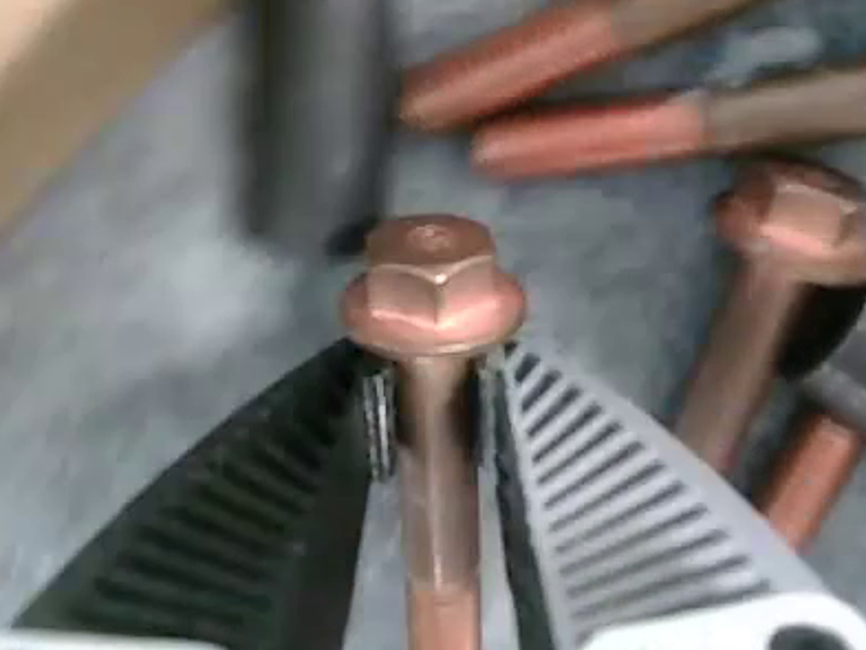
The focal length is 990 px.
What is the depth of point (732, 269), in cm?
12.8
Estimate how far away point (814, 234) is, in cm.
11.1
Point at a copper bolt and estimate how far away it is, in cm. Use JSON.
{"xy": [794, 219], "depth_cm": 11.2}
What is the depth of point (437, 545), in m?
0.12
